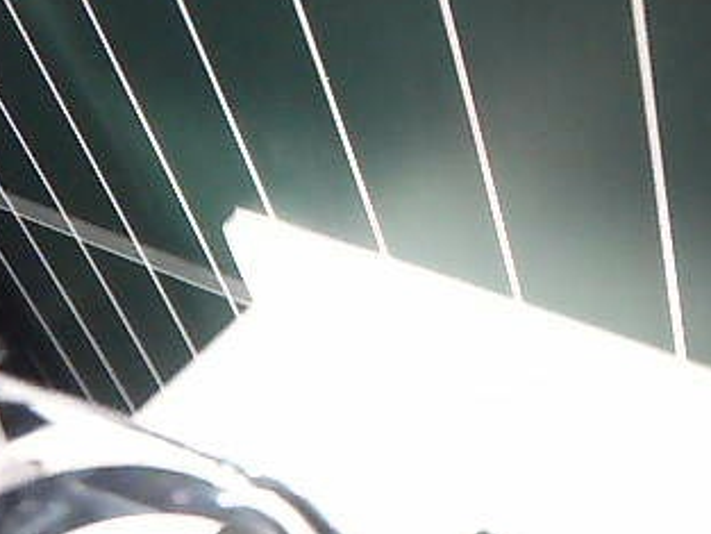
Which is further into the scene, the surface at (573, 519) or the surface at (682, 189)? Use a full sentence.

As for the surface at (573, 519) and the surface at (682, 189), the farther away is the surface at (573, 519).

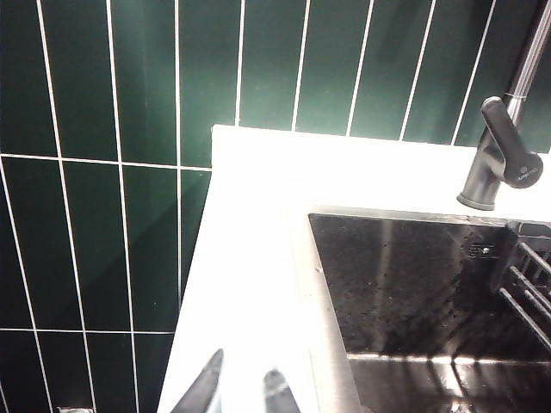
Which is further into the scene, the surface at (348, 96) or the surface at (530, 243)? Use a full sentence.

As for the surface at (348, 96) and the surface at (530, 243), the farther away is the surface at (348, 96).

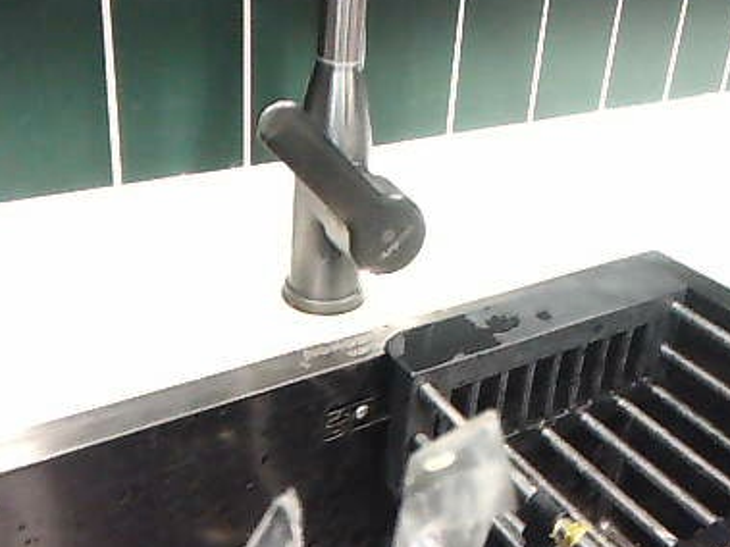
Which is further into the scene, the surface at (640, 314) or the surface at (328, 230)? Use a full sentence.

As for the surface at (640, 314) and the surface at (328, 230), the farther away is the surface at (640, 314).

